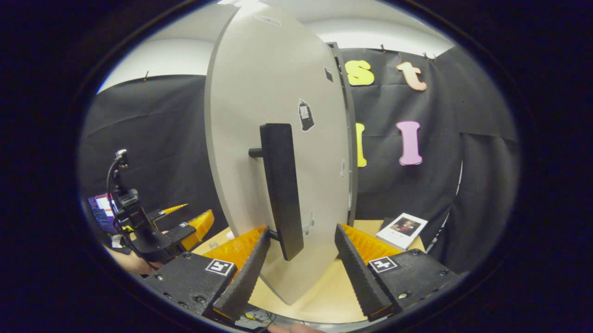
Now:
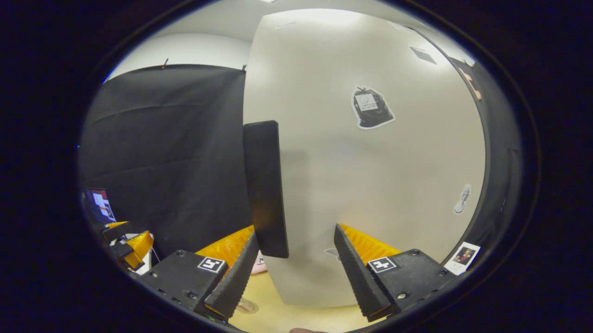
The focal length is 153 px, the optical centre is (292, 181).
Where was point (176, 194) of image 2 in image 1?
[162, 186]
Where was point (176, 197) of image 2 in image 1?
[163, 188]
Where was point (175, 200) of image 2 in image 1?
[162, 191]
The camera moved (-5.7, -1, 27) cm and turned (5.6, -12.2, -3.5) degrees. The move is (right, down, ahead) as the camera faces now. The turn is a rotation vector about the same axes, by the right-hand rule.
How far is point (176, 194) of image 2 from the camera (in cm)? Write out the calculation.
Same point in image 1: (162, 186)
Lens distortion: too large to triangulate
Depth by eye ≈ 76.2 cm
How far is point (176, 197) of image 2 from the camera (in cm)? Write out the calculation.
Same point in image 1: (163, 188)
Lens distortion: too large to triangulate
Depth by eye ≈ 76.3 cm
